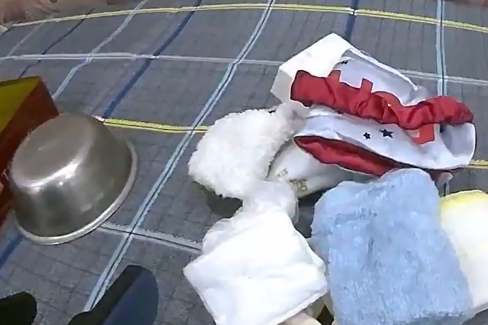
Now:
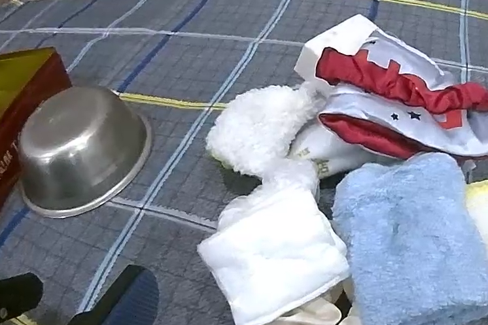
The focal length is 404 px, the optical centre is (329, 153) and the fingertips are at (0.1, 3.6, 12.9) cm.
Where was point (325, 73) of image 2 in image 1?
[299, 96]
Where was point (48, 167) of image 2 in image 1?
[39, 195]
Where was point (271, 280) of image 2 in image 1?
[254, 299]
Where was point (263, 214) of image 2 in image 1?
[244, 236]
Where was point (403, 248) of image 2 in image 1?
[377, 264]
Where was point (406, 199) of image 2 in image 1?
[380, 216]
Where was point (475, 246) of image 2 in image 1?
[448, 259]
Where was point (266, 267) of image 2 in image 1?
[249, 286]
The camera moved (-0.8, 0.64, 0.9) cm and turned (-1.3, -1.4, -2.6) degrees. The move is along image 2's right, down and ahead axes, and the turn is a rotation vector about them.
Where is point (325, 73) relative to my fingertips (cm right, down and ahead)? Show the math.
Match in image 1: (299, 96)
Lens distortion: small
Without the rotation = (299, 96) rotated by (1.3, 1.4, 2.6) degrees = (312, 86)
Shift in x = 312 - 325 = -13 px
Pixels from centre = 312 - 329 = -17 px
Depth = (focal length * move right - pixels from centre * move ahead) / shift = (404 * (-0.8) - (-17) * 0.9) / (-13) = (-323.2 - (-15.3)) / (-13) = -307.9 / (-13) = 23.7 cm
Right of the camera = (x - centre x) * depth / focal length = (325 - 329) * 23.7 / 404 = -0.2 cm
Down from the camera = (y - centre y) * depth / focal length = (73 - 153) * 23.7 / 404 = -4.7 cm
Offset = (right, down, depth) - fingertips = (-0.2, -4.7, 23.7) - (0.1, 3.6, 12.9) = (-0.3, -8.3, 10.8) cm
Between the fingers? no
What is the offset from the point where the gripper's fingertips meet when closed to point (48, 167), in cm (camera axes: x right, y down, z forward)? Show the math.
Match in image 1: (39, 195)
Lens distortion: too large to triangulate
Depth by eye ≈ 23.9 cm
Right of the camera ≈ -20.1 cm
Down from the camera ≈ 1.0 cm
Offset = (right, down, depth) - fingertips = (-20.1, 1.0, 23.9) - (0.1, 3.6, 12.9) = (-20.2, -2.6, 11.0) cm
Between the fingers? no
